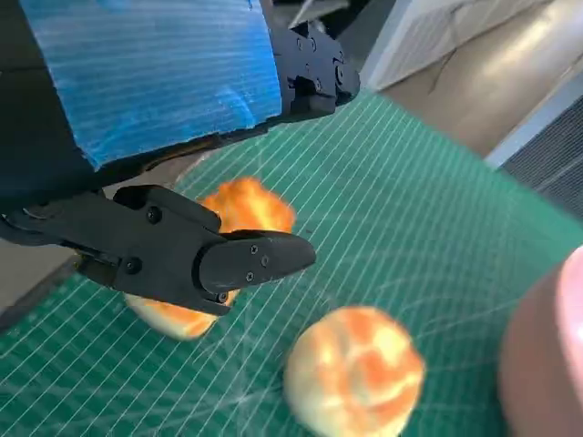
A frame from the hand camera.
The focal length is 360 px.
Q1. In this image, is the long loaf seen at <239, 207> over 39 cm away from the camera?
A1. no

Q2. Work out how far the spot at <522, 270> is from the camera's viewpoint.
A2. I'd say 33.6 cm.

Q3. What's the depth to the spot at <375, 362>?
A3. Estimated at 19.2 cm.

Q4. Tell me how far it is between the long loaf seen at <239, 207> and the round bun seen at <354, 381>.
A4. Roughly 11.8 cm.

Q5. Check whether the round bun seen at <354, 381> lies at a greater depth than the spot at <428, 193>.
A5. no

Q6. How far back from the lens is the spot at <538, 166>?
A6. Maybe 110.2 cm.

